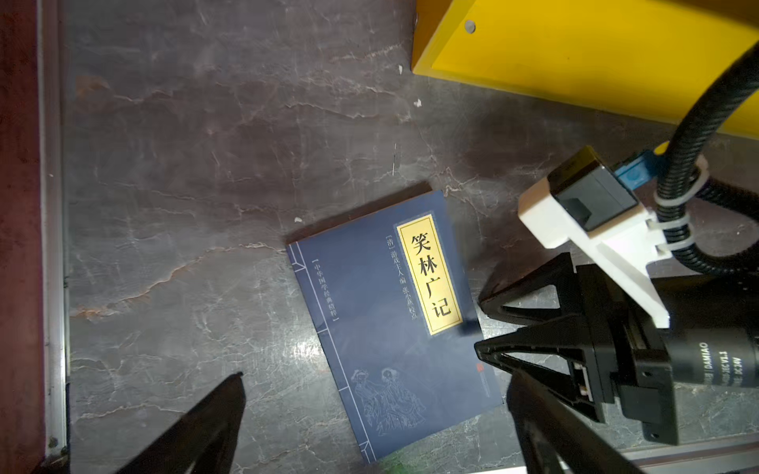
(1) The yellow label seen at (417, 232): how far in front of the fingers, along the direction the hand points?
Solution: In the gripper's forward direction, the gap from the tips to the yellow label seen at (417, 232) measures 13.5 centimetres.
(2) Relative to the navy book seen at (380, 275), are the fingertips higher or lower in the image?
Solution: The fingertips are lower in the image.
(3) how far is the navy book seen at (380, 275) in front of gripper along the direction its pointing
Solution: Looking down the gripper's axis, the fingertips are behind the navy book seen at (380, 275) by 11.9 centimetres.
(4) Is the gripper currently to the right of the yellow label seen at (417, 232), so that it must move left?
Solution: no
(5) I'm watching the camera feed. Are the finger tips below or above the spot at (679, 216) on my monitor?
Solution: In the frame, the finger tips are below the spot at (679, 216).
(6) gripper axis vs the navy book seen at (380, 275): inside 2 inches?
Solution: yes
